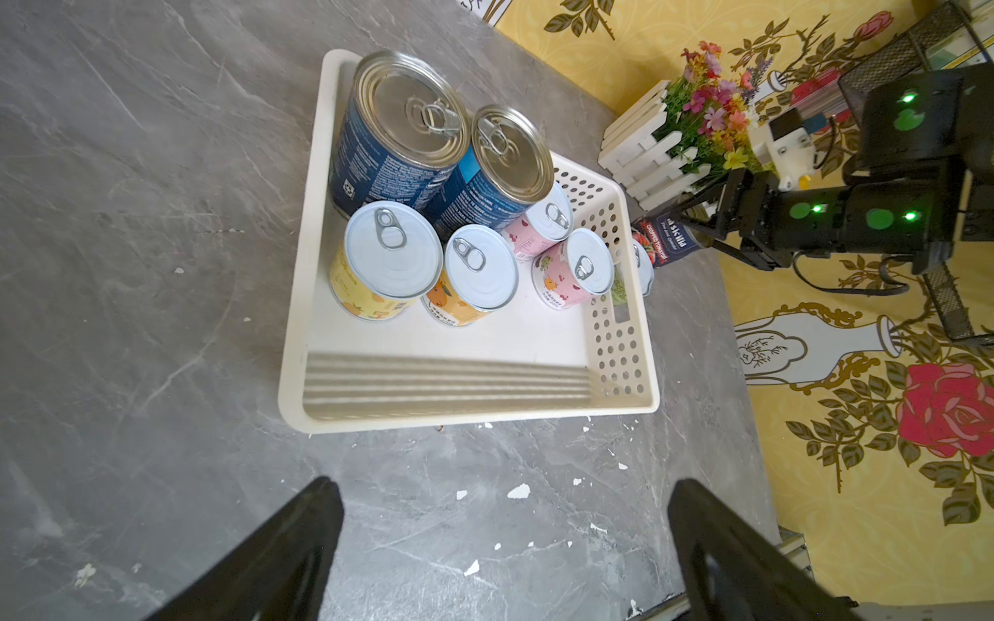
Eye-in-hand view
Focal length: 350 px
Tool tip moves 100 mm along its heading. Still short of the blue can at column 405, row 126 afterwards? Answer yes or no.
yes
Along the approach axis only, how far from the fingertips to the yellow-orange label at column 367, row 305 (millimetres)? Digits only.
175
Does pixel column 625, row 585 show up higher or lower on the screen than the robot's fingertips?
lower
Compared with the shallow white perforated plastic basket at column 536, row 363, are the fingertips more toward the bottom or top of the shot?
bottom
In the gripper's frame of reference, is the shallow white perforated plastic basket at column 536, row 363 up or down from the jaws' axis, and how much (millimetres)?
146 down
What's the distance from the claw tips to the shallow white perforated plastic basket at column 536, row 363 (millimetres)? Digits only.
297
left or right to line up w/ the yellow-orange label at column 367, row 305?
left
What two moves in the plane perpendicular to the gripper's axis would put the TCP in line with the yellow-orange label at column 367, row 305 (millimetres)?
101 to the left and 35 down
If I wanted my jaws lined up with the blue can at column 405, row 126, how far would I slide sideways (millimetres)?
65 to the left
